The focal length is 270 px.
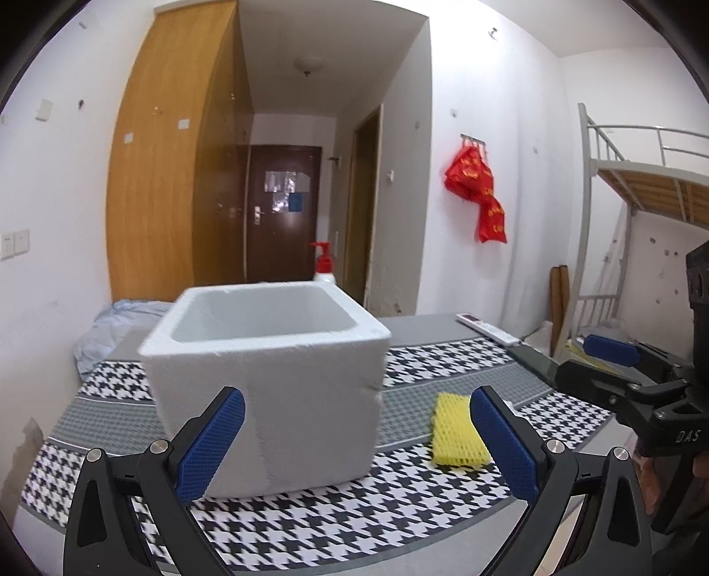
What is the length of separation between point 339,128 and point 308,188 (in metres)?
0.993

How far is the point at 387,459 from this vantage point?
26.6 cm

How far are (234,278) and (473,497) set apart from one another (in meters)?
2.948

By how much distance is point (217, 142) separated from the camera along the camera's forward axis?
143.5 cm

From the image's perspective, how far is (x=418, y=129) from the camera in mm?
1385

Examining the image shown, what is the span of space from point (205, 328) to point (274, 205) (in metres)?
3.706

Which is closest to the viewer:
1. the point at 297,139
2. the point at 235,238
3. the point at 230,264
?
the point at 230,264

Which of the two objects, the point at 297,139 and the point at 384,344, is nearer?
the point at 384,344

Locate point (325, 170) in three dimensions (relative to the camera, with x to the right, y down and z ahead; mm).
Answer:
(-452, -1976, 3566)

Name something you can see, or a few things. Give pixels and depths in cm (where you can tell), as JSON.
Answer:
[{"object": "yellow foam net", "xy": [459, 432]}, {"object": "white foam box", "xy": [270, 368], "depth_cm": 16.3}]

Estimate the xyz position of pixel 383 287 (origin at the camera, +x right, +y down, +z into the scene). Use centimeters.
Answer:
(20.1, -15.2, 205.6)

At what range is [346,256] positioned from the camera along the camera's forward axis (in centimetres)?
296.5

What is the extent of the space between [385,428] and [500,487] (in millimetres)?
161

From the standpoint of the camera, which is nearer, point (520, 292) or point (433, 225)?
point (433, 225)

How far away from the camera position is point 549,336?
188.7 cm

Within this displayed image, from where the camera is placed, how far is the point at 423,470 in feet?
0.819

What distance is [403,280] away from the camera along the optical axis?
1733mm

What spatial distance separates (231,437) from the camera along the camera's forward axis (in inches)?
3.63
